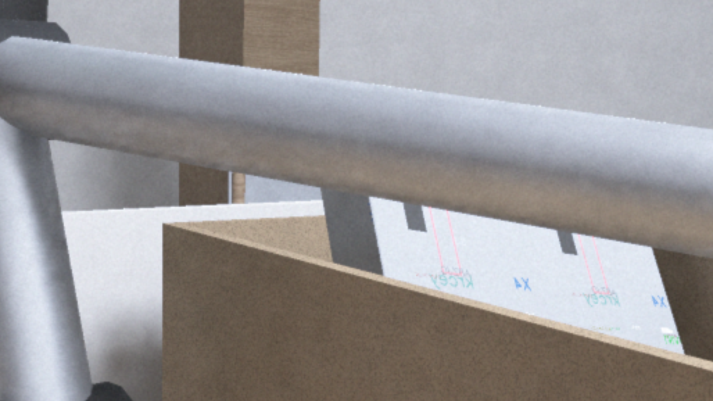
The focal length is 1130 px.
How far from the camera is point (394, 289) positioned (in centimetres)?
67.4

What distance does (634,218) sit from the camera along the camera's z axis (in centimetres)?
37.0

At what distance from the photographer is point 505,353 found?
588 mm

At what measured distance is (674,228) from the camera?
14.36 inches

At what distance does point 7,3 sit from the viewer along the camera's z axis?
2.416 ft

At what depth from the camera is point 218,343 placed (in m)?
0.884

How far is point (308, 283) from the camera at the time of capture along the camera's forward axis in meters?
0.761

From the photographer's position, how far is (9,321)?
48.4 cm

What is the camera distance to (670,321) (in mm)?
926

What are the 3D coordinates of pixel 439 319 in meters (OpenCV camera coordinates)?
(0.047, 0.068, 0.637)
